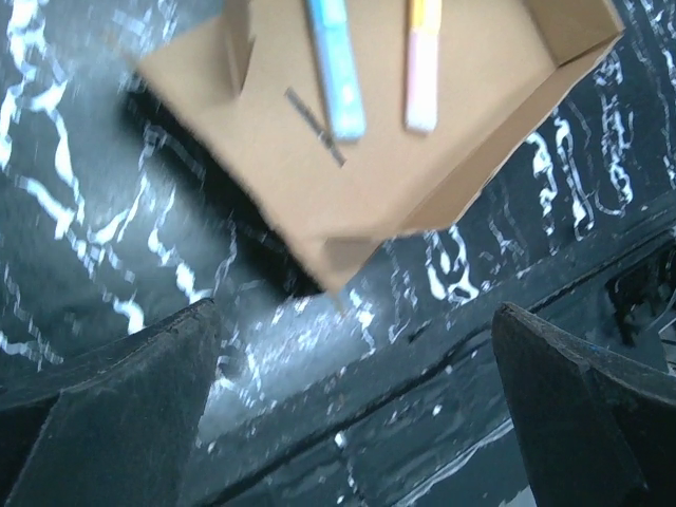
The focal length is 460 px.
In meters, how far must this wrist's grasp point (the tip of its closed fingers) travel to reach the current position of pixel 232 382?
0.148

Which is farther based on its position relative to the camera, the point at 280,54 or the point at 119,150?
the point at 280,54

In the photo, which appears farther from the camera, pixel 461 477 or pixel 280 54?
pixel 461 477

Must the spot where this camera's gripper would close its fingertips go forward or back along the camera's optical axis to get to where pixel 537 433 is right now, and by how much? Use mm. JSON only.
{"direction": "back", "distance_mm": 40}

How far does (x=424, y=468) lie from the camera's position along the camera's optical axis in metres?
0.316

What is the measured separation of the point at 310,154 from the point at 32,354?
0.189 m

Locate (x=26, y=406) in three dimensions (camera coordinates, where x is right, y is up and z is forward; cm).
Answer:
(-4.5, -2.2, 6.8)

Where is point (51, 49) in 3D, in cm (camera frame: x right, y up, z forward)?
(-15.1, 10.8, 24.8)

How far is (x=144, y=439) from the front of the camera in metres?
0.100

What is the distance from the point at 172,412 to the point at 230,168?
189 mm

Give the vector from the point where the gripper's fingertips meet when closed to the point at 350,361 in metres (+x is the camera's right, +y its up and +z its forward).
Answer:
(0.003, -0.052, 0.151)

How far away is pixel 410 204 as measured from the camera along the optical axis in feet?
1.084

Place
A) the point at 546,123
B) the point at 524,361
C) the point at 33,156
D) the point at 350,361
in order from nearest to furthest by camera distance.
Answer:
1. the point at 524,361
2. the point at 33,156
3. the point at 350,361
4. the point at 546,123

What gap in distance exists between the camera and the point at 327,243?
29.9 cm

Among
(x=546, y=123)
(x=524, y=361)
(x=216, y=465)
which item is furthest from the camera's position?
(x=546, y=123)

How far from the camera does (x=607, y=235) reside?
0.425m

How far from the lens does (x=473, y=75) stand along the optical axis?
1.210 feet

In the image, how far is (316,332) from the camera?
0.293 meters

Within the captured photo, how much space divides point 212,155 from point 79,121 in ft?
0.228

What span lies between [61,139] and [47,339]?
10.3cm

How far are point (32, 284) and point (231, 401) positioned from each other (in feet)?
0.393

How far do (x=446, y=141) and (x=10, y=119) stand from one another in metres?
0.274

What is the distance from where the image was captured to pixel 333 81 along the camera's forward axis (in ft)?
0.995

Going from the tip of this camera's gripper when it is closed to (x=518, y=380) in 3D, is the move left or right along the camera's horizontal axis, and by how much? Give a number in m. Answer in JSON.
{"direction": "right", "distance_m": 0.044}

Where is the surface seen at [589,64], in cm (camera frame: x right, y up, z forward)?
(20.2, 15.1, 35.3)

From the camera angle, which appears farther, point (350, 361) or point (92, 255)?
point (350, 361)

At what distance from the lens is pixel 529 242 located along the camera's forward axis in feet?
1.244
